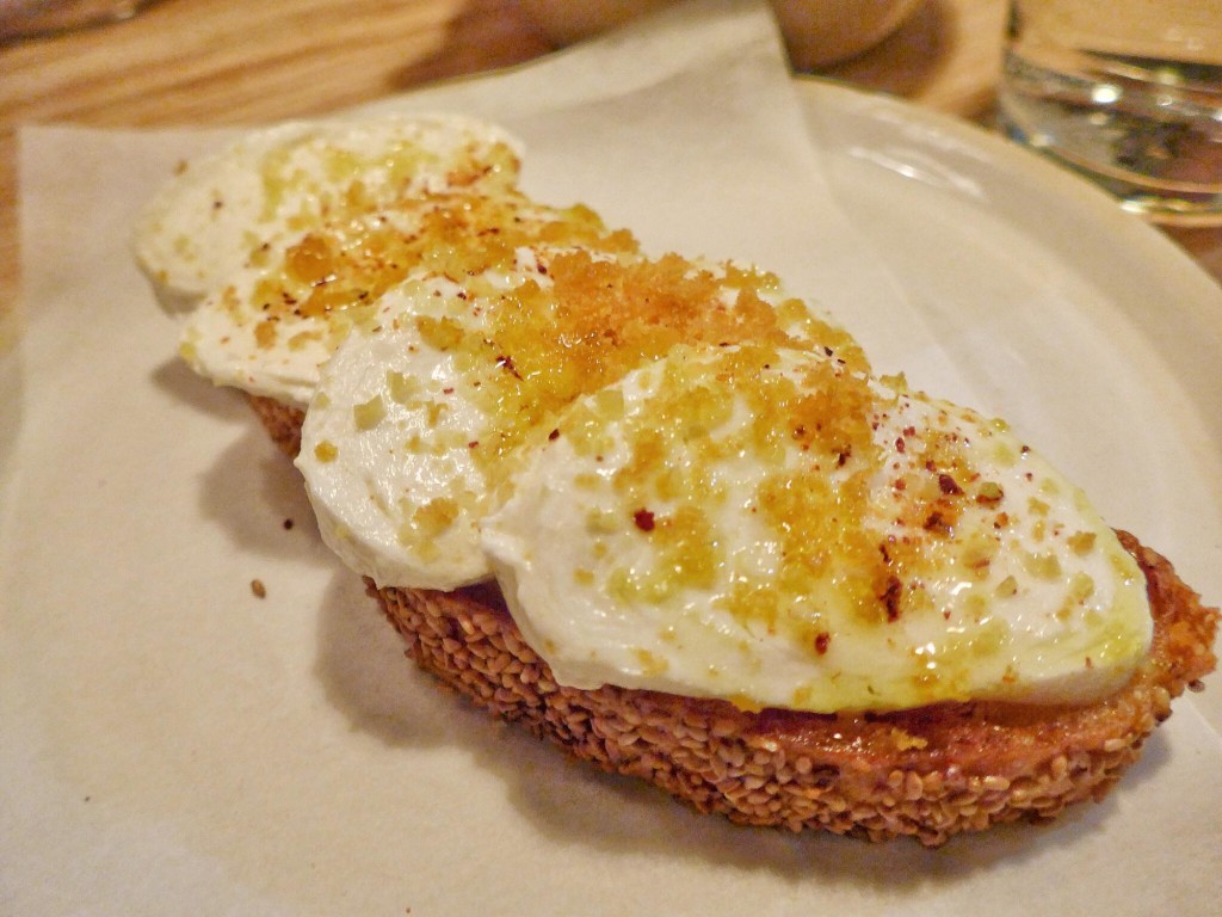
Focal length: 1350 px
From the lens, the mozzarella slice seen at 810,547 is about 13 cm away.
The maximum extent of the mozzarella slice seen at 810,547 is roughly 6 cm.
